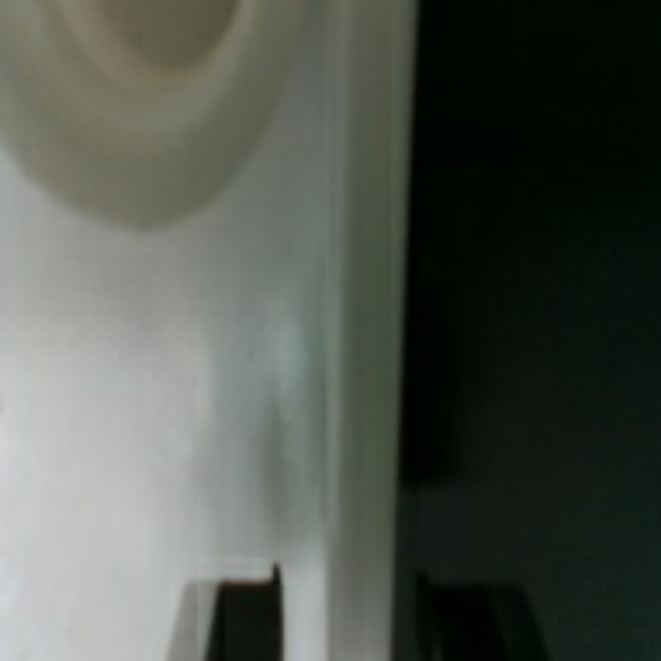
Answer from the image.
what is distance of the point at [67, 524] to the camera
Answer in millimeters. Reply in plain English.
Answer:
It's 95 millimeters away.
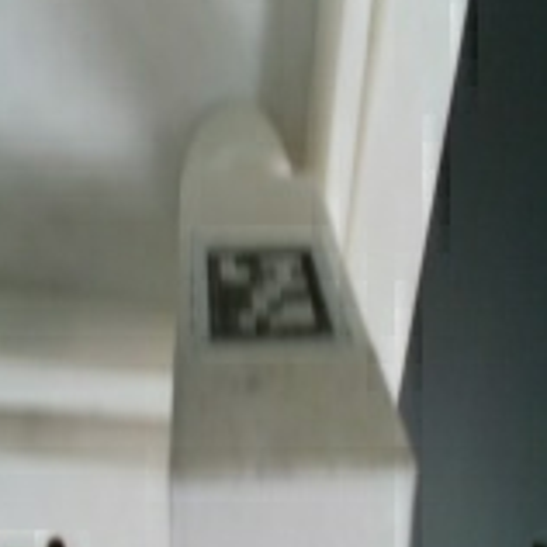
what is distance of the point at [517, 60] to the camera
Answer in millimeters. Reply in plain English.
Answer:
It's 171 millimeters away.
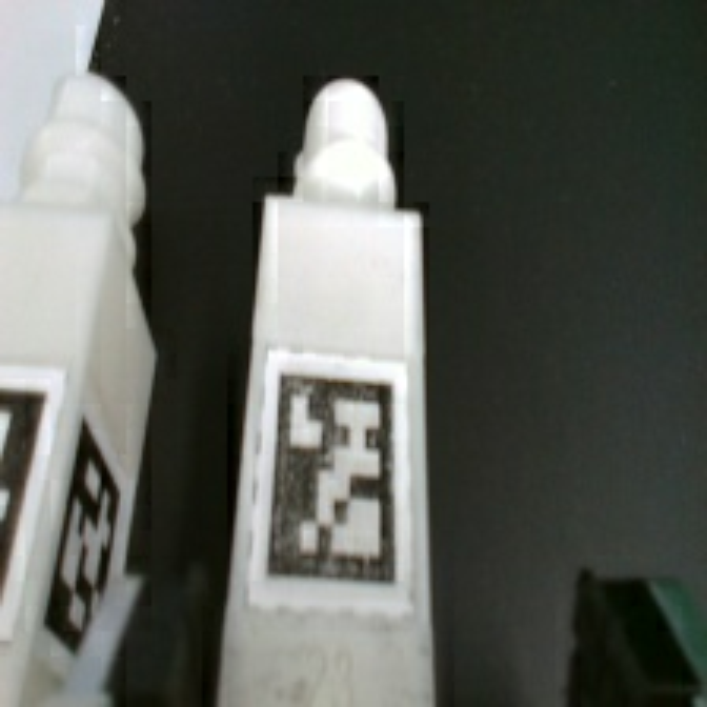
what is distance of the point at [244, 200] to the camera
Answer in millimeters. Reply in plain English.
Answer:
It's 134 millimeters away.
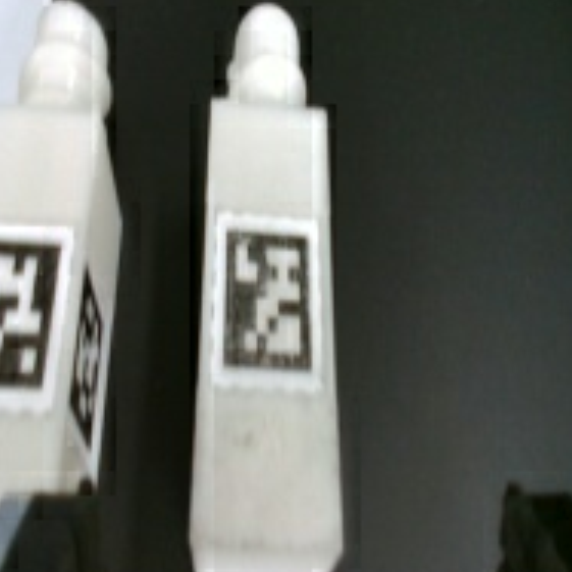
what is distance of the point at [182, 16] to the camera
Answer in millimeters. Reply in plain English.
Answer:
It's 171 millimeters away.
